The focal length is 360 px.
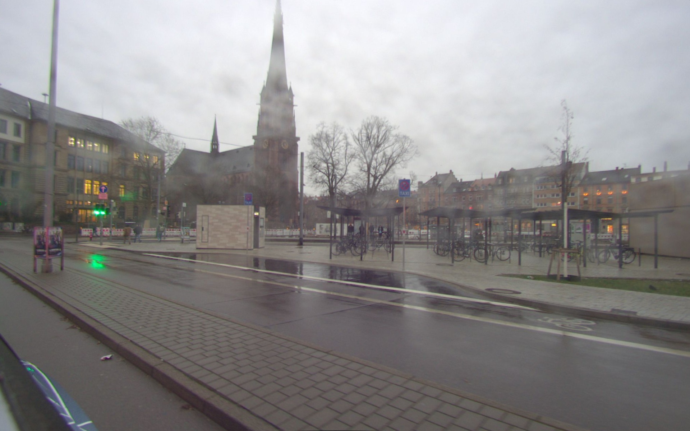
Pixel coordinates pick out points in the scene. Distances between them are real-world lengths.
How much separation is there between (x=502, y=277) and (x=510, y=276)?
1153 millimetres

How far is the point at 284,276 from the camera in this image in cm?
1166

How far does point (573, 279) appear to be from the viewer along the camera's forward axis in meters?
11.4

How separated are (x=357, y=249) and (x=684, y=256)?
18419 millimetres

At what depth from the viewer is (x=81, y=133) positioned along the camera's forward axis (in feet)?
231

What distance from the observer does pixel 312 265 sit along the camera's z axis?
47.5 feet

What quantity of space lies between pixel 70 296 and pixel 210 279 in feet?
54.1

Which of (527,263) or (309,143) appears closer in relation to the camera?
(527,263)

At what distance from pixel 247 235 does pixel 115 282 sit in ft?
43.4

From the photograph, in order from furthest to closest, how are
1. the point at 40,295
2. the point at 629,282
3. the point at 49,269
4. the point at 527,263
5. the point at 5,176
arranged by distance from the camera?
1. the point at 5,176
2. the point at 527,263
3. the point at 629,282
4. the point at 49,269
5. the point at 40,295

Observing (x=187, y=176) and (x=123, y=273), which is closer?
(x=123, y=273)

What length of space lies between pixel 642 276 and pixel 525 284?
23.0 feet

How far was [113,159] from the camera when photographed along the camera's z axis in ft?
255

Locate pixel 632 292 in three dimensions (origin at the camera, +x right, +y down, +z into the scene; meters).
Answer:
(7.27, 1.89, 8.90)

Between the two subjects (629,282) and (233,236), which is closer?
(629,282)

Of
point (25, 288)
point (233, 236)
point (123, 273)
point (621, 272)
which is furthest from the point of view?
point (233, 236)

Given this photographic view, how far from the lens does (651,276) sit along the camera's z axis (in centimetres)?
1362

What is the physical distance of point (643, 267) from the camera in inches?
628

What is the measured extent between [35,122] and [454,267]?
255 ft

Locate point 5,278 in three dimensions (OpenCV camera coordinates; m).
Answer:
(-9.32, 1.74, 10.00)

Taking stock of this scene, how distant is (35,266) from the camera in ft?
39.2

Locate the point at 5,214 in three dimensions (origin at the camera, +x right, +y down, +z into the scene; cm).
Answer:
(-5384, 0, 5782)

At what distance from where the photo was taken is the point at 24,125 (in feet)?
207
